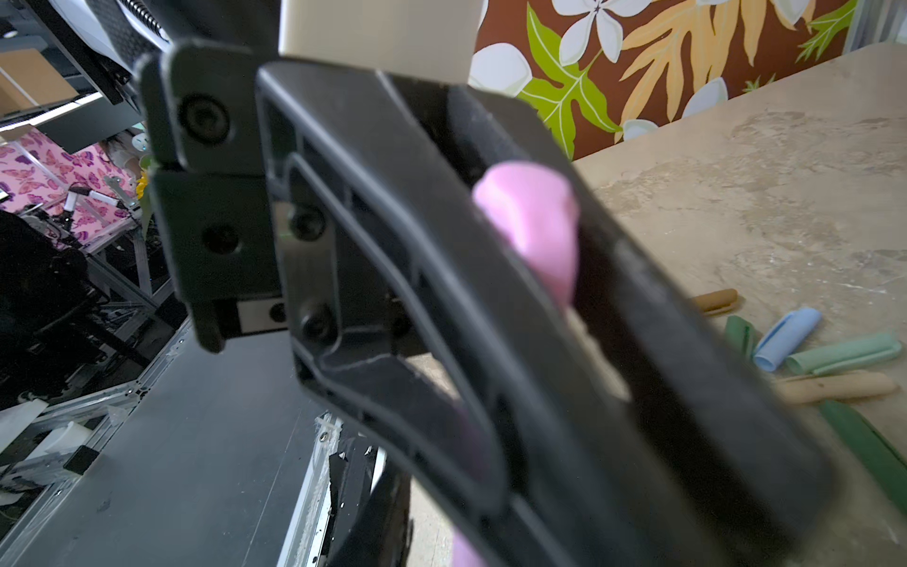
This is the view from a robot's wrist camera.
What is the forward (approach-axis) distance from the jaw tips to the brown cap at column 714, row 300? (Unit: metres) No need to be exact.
Approx. 0.17 m
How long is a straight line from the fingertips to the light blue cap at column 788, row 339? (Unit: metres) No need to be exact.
Approx. 0.27 m
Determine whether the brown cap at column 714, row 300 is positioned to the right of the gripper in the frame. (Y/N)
Y
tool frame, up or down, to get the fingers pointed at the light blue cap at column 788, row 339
Down
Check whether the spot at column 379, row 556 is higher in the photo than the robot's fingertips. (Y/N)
N
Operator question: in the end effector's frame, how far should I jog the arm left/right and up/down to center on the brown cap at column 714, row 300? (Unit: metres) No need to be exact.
0.22 m to the right, 0.05 m down
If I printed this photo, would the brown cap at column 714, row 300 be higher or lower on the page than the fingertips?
Higher
